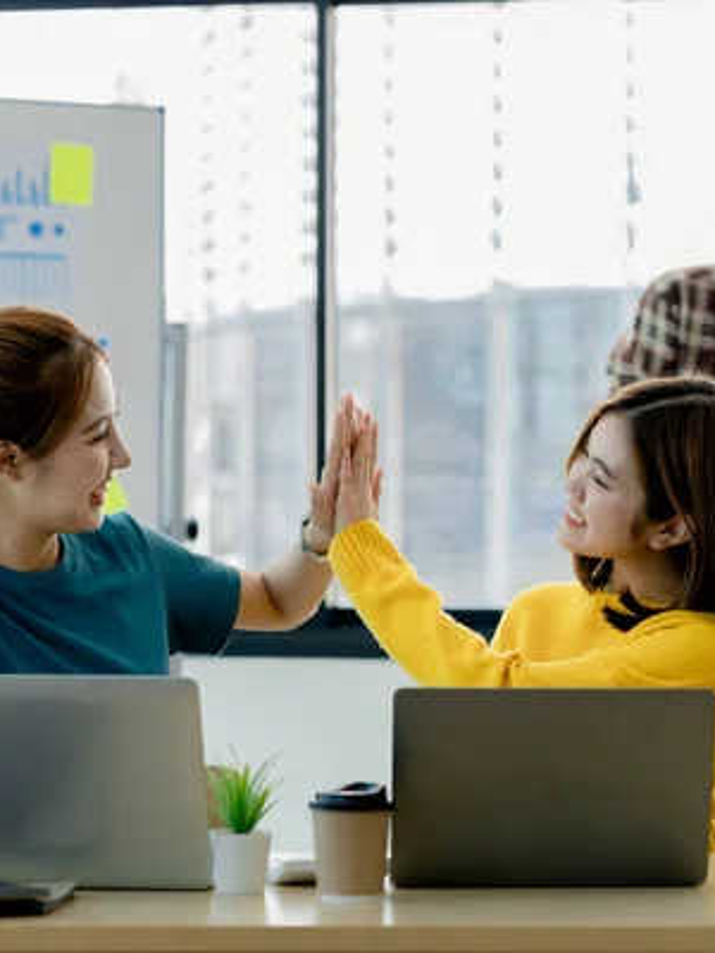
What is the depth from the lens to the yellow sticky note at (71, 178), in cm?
396.7
